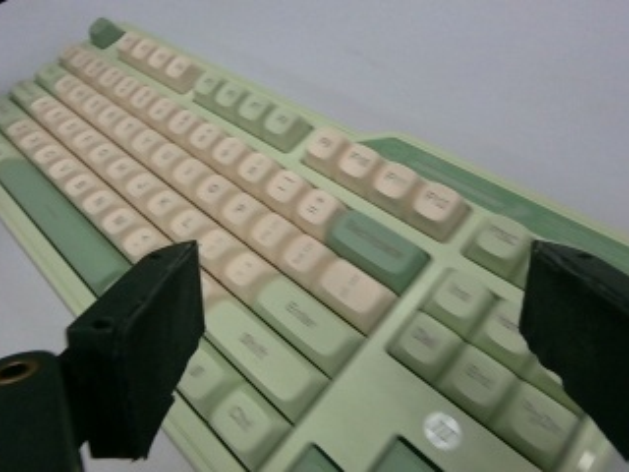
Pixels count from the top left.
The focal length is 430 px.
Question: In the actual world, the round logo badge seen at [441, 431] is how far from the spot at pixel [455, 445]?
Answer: About 0.005 m.

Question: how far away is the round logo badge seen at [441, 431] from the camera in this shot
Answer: Roughly 0.126 m.

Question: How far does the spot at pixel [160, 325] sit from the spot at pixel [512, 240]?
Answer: Approximately 0.117 m.

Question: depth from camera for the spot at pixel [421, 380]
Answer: Maybe 0.135 m.

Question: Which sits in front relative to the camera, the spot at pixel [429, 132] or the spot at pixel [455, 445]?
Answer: The spot at pixel [455, 445], by the look of it.

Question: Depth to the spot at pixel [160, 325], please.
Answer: Somewhere near 0.077 m.

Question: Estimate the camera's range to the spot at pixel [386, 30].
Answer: Roughly 0.301 m from the viewpoint.

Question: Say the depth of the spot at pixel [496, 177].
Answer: About 0.171 m from the camera.

